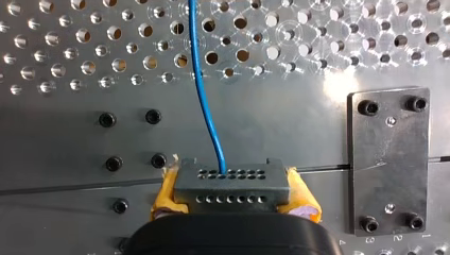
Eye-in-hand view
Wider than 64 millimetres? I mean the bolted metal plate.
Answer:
no
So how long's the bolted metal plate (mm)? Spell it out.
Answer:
one hundred millimetres
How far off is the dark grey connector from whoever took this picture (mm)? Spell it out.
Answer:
one hundred sixteen millimetres
